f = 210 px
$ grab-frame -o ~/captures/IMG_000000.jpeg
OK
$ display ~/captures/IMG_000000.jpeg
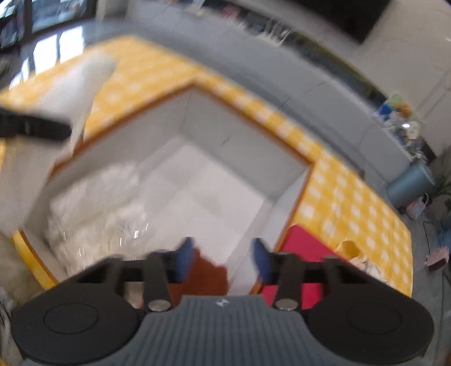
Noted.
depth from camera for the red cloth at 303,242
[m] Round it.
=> 0.21
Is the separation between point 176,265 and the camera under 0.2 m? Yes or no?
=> Yes
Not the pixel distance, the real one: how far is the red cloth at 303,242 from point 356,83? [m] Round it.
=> 1.82
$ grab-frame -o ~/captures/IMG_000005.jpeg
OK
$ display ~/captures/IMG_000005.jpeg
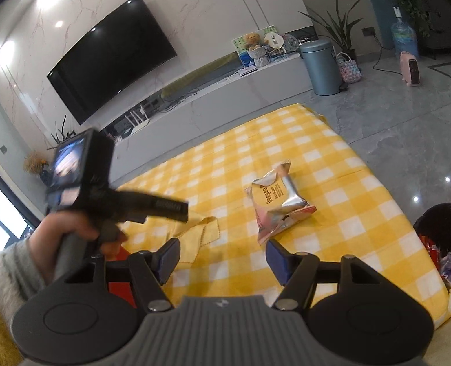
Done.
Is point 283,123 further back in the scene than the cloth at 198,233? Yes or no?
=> Yes
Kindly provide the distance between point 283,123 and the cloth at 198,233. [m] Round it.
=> 0.32
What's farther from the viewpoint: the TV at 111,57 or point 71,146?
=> TV at 111,57
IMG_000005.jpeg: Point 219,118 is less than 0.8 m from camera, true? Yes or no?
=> No
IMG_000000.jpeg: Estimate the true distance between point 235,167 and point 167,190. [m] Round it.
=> 0.12
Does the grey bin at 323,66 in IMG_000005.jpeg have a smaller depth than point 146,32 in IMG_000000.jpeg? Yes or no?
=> Yes
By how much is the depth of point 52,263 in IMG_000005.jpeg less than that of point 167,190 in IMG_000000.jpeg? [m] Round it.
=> 0.17
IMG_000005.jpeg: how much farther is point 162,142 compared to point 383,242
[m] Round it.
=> 1.63
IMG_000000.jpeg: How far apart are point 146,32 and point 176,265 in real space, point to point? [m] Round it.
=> 2.24
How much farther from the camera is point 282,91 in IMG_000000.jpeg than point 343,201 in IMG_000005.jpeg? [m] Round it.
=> 1.32
